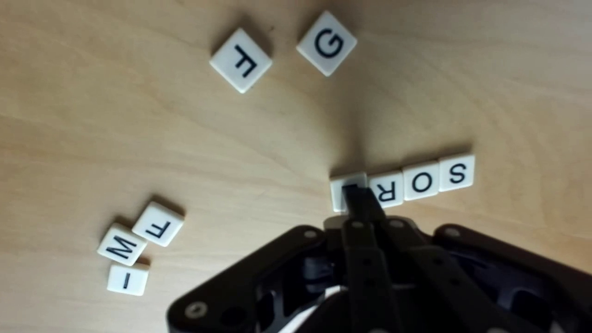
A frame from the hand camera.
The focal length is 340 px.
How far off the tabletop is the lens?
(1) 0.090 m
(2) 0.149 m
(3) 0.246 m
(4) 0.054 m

2

